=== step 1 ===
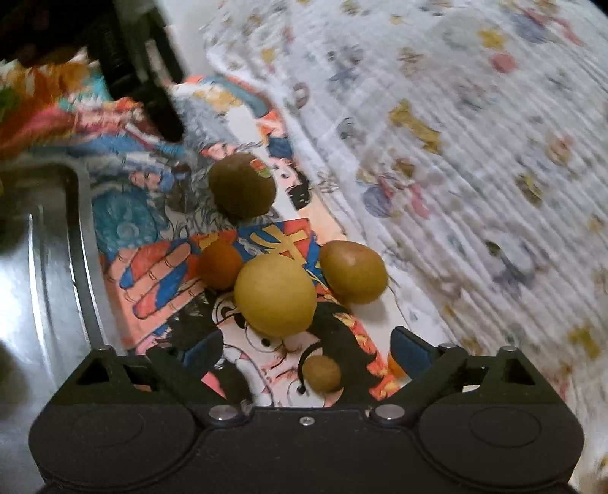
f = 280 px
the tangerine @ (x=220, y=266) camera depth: 194 millimeters
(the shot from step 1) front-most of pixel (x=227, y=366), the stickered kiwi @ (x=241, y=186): pixel (x=227, y=366)
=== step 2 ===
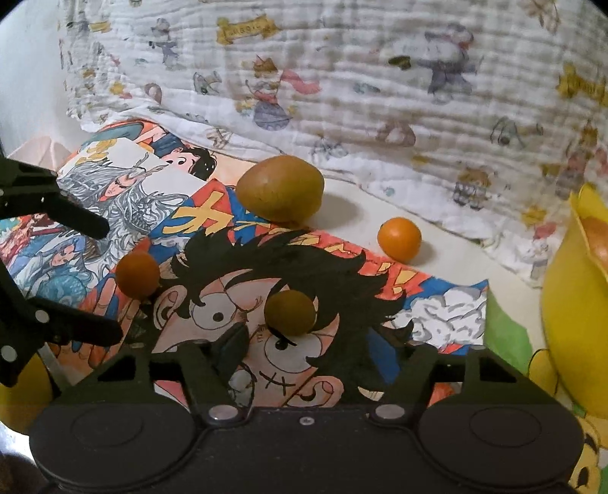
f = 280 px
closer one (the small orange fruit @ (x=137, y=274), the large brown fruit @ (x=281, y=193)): the small orange fruit
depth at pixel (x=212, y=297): 183 millimeters
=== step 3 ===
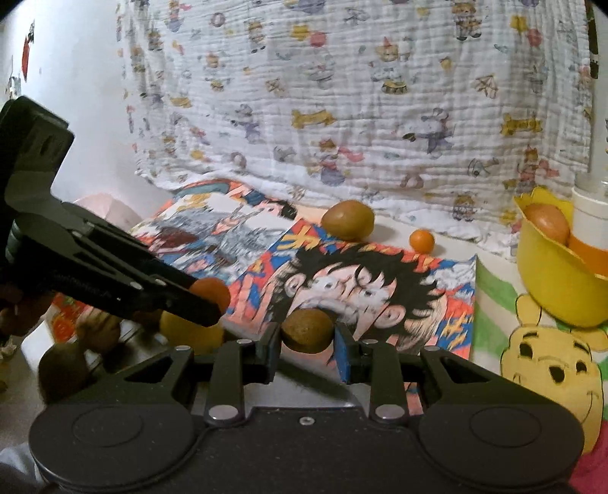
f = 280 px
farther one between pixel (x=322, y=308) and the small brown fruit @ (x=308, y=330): pixel (x=322, y=308)
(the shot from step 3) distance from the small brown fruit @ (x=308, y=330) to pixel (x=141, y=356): 203 millimeters
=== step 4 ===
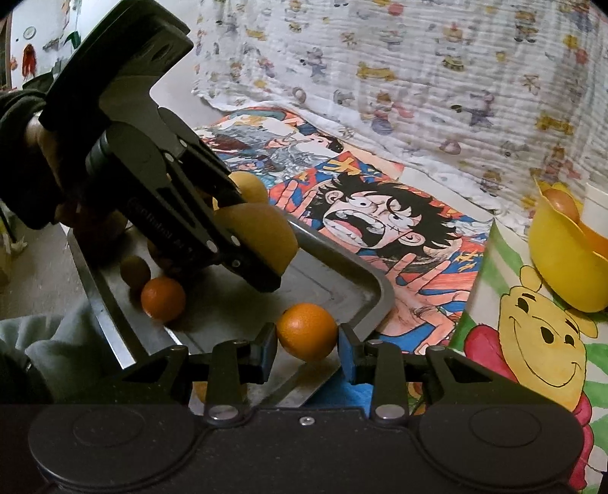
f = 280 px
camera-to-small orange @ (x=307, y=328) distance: 138 millimeters
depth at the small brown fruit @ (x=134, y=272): 192 millimeters
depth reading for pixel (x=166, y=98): 833 millimeters
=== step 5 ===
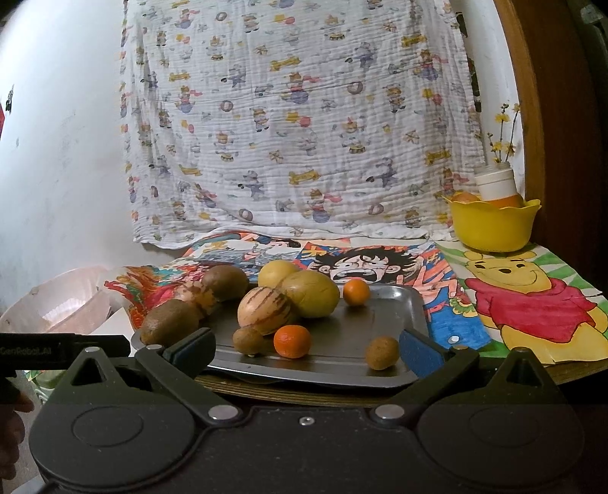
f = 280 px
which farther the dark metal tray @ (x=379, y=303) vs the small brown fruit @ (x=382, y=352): the dark metal tray
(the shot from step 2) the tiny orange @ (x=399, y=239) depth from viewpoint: 205 millimeters
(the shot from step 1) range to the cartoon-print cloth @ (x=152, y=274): 181 millimeters
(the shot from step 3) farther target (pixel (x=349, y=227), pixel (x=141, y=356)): pixel (x=349, y=227)
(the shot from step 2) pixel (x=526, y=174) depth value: 191 millimeters
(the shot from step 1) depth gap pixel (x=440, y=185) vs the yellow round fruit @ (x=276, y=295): 87 millimeters
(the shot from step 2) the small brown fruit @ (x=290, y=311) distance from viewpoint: 158 millimeters
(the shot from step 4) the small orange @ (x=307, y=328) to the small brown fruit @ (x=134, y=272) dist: 147 millimeters
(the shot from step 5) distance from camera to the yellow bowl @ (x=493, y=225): 421 millimeters
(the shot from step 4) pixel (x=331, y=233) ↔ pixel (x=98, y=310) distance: 231 millimeters
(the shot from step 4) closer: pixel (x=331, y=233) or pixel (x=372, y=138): pixel (x=331, y=233)
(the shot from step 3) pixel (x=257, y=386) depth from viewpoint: 216 millimeters
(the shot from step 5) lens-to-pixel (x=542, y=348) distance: 191 millimeters
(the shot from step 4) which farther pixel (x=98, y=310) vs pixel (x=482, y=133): pixel (x=482, y=133)
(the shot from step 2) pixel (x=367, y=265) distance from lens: 210 millimeters
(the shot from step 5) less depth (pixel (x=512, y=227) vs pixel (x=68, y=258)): pixel (x=512, y=227)
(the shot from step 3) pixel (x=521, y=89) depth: 235 millimeters
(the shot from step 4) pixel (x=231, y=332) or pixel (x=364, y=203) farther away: pixel (x=364, y=203)
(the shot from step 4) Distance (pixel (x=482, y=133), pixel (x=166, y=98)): 1018 millimeters
